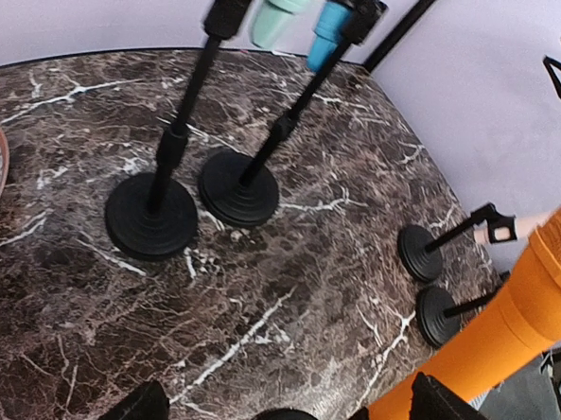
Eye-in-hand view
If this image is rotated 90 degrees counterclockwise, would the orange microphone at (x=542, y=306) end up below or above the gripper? above
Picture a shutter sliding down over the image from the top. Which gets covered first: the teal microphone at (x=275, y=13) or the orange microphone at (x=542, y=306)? the teal microphone
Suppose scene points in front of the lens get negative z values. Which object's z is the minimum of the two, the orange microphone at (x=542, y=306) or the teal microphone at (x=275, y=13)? the teal microphone
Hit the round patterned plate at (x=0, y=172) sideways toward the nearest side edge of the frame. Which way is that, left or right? left
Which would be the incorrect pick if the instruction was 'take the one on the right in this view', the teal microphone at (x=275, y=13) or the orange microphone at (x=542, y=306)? the teal microphone
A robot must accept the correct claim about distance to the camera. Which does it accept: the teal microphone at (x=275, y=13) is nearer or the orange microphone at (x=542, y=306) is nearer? the orange microphone is nearer
